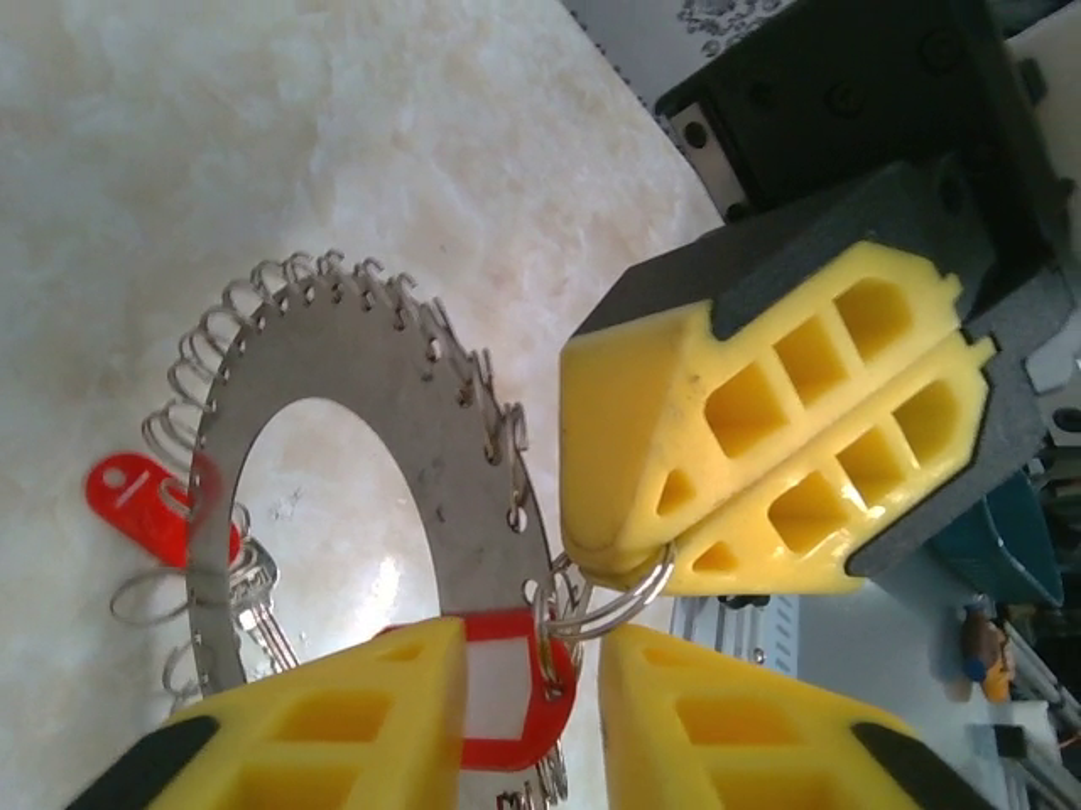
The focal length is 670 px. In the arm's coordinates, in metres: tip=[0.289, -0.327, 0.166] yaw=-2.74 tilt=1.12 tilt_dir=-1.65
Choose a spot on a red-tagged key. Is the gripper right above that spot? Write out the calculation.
Red-tagged key: at (125, 480)
Going straight down, the gripper lands at: (510, 655)
Gap right in the picture ≈ -0.029 m
Gap up in the picture ≈ 0.059 m
Picture right, in the arm's axes = (cos(yaw), sin(yaw)) = (cos(-2.74), sin(-2.74)) = (-0.920, -0.391)
Picture up, in the arm's axes = (-sin(yaw), cos(yaw)) = (0.391, -0.920)
Move = gap right × picture right + gap up × picture up = -0.029 × (-0.920, -0.391) + 0.059 × (0.391, -0.920) = (0.050, -0.043) m
New position = tip + move = (0.289, -0.327) + (0.050, -0.043) = (0.339, -0.370) m
Length of the move = √(0.050² + (-0.043)²) = 0.066 m
Lined up (within 0.02 m)? 0.066 ≥ 0.02, so no
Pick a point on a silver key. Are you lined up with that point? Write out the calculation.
Silver key: at (254, 574)
Going straight down, the gripper lands at: (510, 655)
Gap right in the picture ≈ 0.013 m (as if seen from straight overhead; perspective puts the point's pixel left of the landing spot)
Gap up in the picture ≈ 0.037 m
Picture right, in the arm's axes = (cos(yaw), sin(yaw)) = (cos(-2.74), sin(-2.74)) = (-0.920, -0.391)
Picture up, in the arm's axes = (-sin(yaw), cos(yaw)) = (0.391, -0.920)
Move = gap right × picture right + gap up × picture up = 0.013 × (-0.920, -0.391) + 0.037 × (0.391, -0.920) = (0.003, -0.039) m
New position = tip + move = (0.289, -0.327) + (0.003, -0.039) = (0.292, -0.366) m
Length of the move = √(0.003² + (-0.039)²) = 0.039 m
Lined up (within 0.02 m)? 0.039 ≥ 0.02, so no
